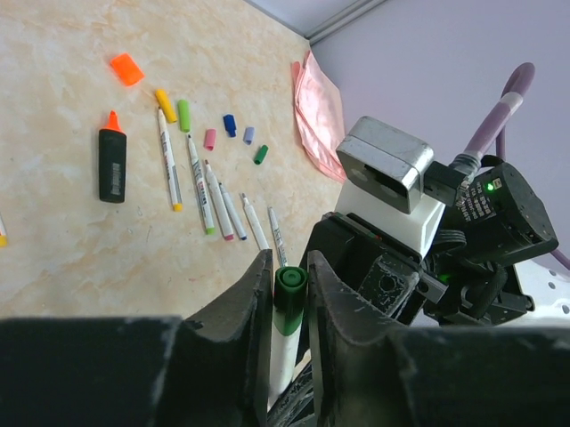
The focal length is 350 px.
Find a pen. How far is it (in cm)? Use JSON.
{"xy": [212, 181], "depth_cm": 46.3}
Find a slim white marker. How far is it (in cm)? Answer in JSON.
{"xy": [240, 230], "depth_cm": 48.4}
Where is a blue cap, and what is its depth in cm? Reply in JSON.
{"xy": [228, 119], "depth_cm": 52.5}
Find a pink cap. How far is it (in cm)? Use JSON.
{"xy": [210, 133], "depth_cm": 48.6}
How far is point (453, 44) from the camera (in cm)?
77.6
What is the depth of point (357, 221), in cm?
20.4
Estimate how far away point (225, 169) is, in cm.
50.2
